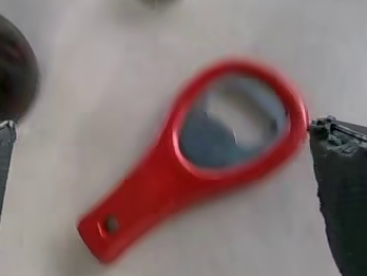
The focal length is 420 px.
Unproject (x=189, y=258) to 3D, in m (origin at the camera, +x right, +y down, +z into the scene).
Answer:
(0.001, 0.039, 0.142)

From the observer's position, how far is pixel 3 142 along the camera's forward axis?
9.4 centimetres

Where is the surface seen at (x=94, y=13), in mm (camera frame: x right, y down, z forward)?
(-40, -57, 182)

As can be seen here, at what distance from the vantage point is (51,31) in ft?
0.598

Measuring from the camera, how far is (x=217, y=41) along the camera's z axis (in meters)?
0.169

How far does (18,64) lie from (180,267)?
3.95 inches

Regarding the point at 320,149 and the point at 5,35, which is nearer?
the point at 320,149

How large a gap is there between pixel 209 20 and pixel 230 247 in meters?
0.090

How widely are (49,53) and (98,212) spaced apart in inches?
3.05

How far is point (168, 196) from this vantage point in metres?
0.147

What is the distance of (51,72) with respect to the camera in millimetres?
175

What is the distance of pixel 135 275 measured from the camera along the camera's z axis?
0.466 ft

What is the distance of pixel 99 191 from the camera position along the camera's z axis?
0.153m

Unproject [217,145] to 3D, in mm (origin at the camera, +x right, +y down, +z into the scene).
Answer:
(11, 2, 154)

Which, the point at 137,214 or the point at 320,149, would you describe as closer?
the point at 320,149

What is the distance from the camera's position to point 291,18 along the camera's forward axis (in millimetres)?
169

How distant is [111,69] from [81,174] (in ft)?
0.151

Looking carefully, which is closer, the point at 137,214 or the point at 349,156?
the point at 349,156

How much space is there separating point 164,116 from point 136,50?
0.111ft

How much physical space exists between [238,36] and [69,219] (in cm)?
9.7

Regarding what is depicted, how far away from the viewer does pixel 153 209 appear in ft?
0.480
